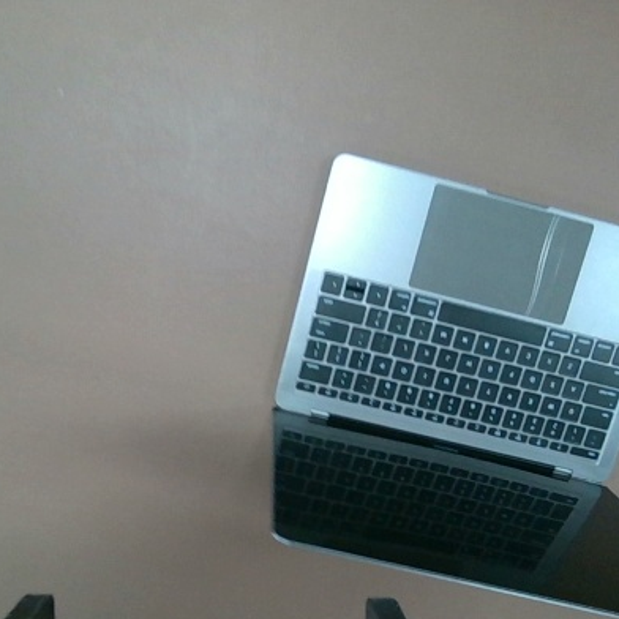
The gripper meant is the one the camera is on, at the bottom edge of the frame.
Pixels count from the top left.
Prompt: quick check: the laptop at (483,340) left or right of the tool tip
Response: right

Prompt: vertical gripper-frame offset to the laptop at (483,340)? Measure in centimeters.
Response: up 7.0 cm

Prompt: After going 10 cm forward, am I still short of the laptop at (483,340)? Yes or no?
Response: yes

